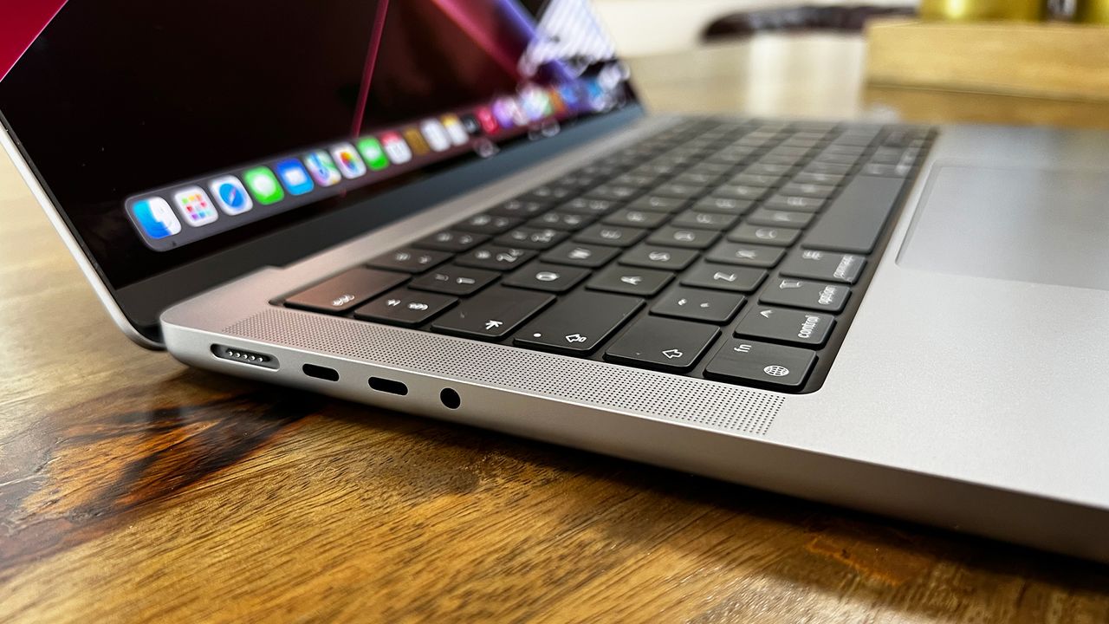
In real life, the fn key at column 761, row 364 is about 17 mm long.
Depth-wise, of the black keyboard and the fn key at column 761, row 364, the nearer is the fn key.
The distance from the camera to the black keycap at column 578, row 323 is 205 mm.
